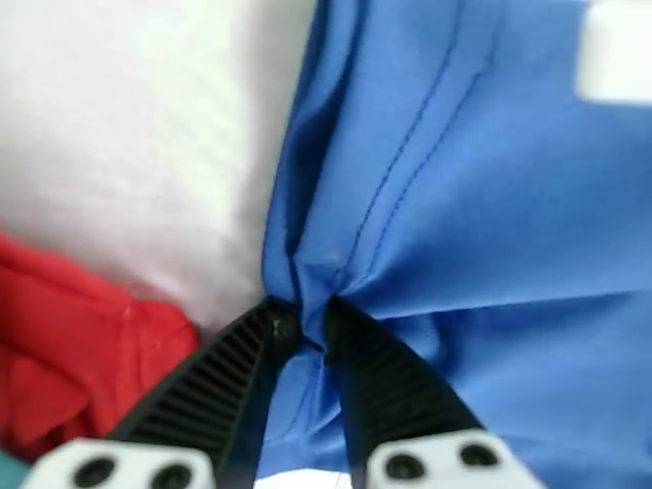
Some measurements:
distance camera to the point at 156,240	10.1cm
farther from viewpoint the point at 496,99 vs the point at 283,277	the point at 283,277
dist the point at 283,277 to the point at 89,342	4.8cm
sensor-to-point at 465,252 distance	10.3cm
